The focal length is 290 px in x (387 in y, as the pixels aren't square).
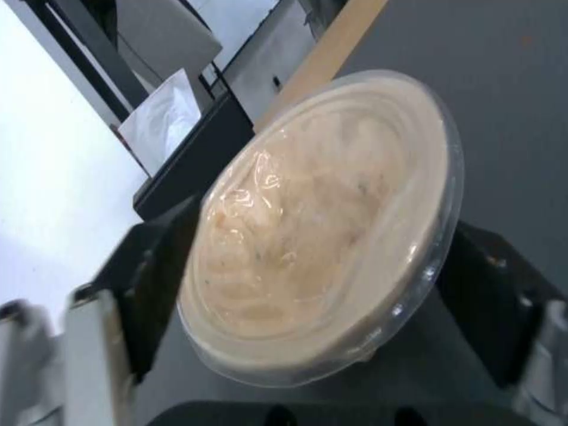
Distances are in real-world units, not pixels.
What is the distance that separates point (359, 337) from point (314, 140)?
140mm

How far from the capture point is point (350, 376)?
0.508ft

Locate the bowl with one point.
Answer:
[320, 219]

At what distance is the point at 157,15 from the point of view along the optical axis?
4.619 feet

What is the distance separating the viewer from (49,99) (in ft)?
1.580

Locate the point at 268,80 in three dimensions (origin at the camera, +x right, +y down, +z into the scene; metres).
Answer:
(-0.154, -1.002, 2.926)

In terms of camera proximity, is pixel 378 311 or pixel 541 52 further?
pixel 541 52

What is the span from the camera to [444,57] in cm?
27.6

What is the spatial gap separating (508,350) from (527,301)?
13mm

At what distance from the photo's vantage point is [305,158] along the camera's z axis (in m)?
0.222

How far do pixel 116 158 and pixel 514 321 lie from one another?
1.960 ft

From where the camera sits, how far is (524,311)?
7.5cm

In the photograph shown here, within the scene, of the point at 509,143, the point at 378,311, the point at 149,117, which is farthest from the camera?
the point at 149,117

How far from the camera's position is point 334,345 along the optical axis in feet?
0.316

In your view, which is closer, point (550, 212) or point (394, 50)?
point (550, 212)

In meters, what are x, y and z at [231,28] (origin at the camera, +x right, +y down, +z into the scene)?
(-0.470, -1.246, 2.595)

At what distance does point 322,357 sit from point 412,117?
9.4cm

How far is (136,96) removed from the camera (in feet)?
2.164
